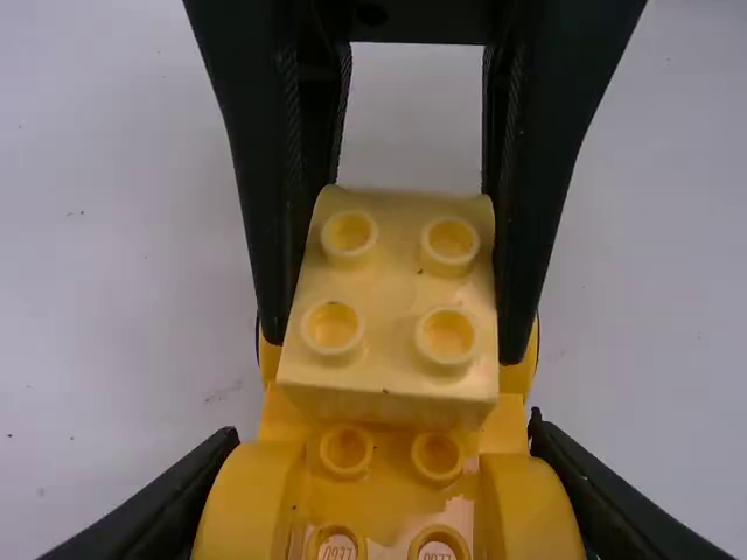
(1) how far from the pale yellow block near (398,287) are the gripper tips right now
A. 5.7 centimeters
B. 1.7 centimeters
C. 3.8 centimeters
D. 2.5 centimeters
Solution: C. 3.8 centimeters
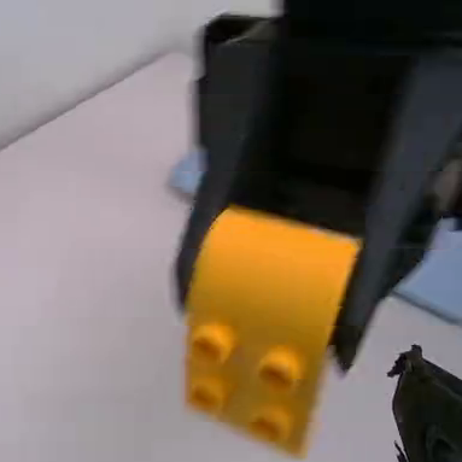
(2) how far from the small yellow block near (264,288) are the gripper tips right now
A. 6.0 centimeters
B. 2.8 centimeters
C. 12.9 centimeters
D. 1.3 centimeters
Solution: B. 2.8 centimeters
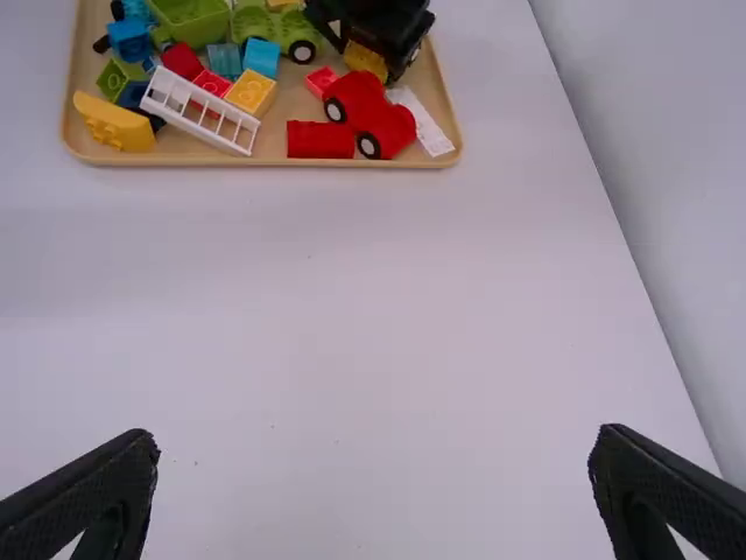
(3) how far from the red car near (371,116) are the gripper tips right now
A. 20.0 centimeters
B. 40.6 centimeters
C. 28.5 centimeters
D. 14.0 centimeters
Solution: B. 40.6 centimeters
